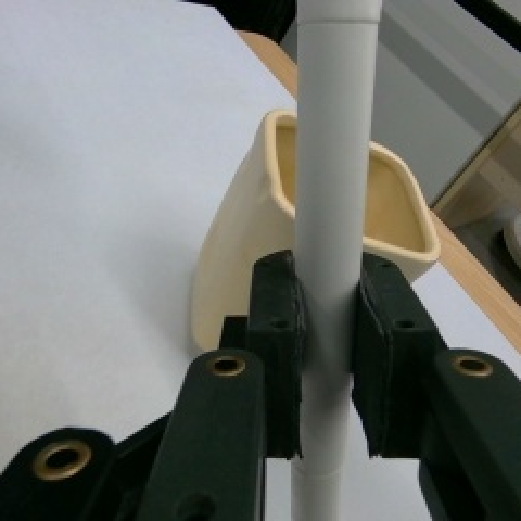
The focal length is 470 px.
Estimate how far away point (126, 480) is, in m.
0.061
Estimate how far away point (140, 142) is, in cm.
34.0
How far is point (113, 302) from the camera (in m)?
0.243
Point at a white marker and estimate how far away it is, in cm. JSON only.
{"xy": [328, 163], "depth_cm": 8.1}
